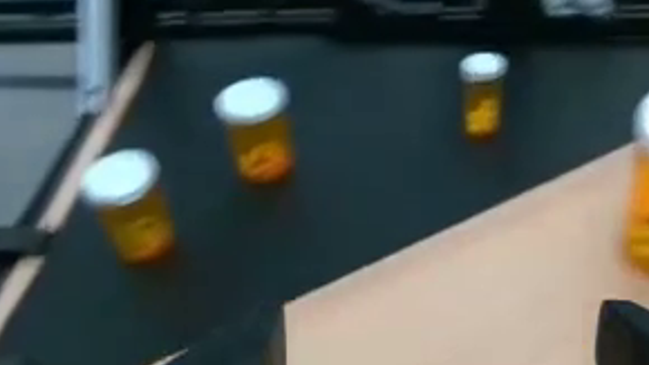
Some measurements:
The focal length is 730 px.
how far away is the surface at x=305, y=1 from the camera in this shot It's roughly 714 millimeters from the lens.
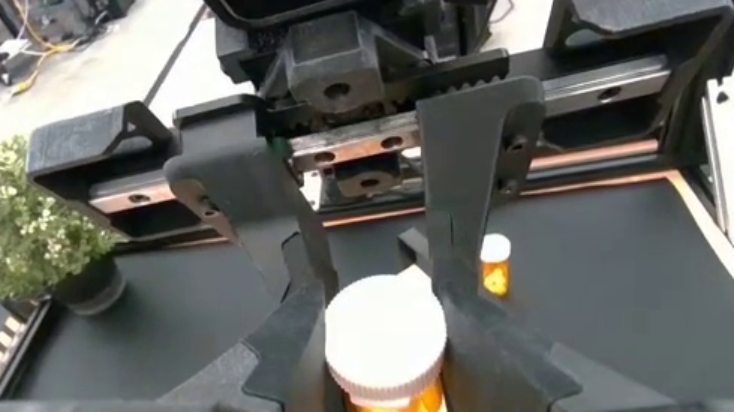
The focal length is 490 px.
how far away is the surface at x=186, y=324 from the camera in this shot It's roughly 509 millimeters from the lens.
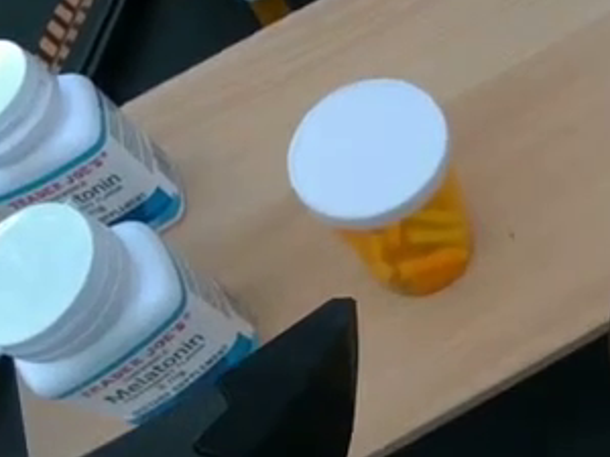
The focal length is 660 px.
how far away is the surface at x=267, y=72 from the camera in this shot It's roughly 296 millimeters from the lens.
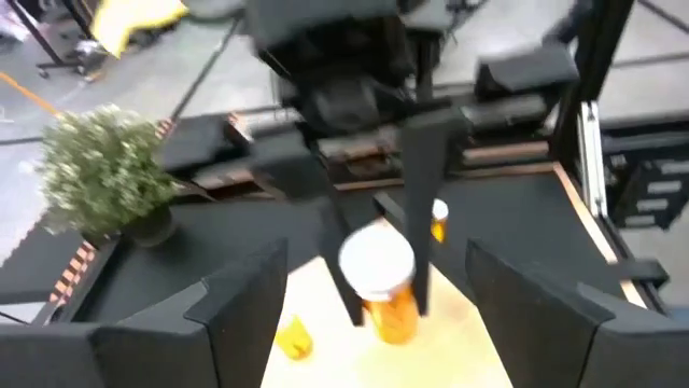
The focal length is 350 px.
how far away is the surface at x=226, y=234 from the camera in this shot It's roughly 559 millimeters from the lens.
